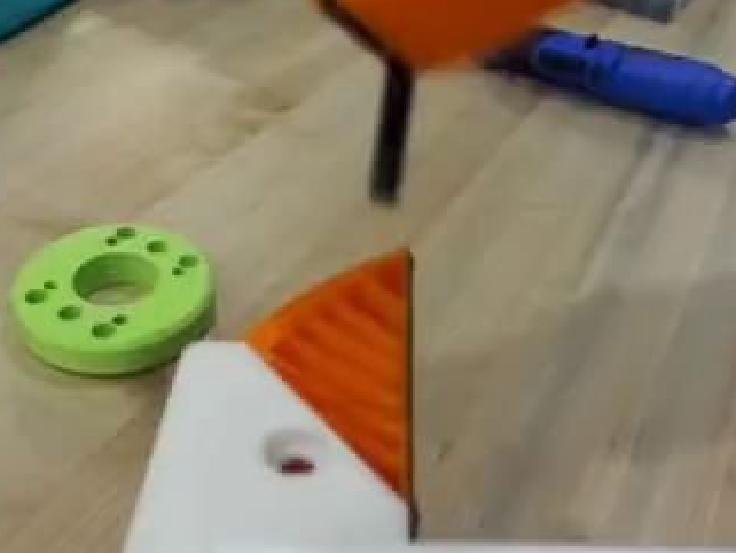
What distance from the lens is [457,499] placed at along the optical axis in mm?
340

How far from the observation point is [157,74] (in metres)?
0.590

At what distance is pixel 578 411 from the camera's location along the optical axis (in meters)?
0.382

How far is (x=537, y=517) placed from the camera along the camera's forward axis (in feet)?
1.104

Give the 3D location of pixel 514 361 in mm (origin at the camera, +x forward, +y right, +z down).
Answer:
(403, 71, 41)

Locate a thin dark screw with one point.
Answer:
(393,148)

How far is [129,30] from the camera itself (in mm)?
637

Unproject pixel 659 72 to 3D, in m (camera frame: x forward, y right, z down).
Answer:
(0.586, 0.209, -0.146)

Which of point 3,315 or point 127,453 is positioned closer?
point 127,453

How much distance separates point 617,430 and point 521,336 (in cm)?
6.8

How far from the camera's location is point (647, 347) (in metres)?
0.419

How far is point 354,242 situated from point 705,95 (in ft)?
0.963

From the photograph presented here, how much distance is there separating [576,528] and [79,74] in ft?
1.456

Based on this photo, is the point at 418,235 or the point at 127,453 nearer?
the point at 127,453

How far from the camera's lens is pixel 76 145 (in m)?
0.511

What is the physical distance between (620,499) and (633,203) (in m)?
0.233

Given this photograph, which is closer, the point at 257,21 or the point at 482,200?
the point at 482,200

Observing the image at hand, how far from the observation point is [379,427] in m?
0.168

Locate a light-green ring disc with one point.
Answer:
[115, 297]
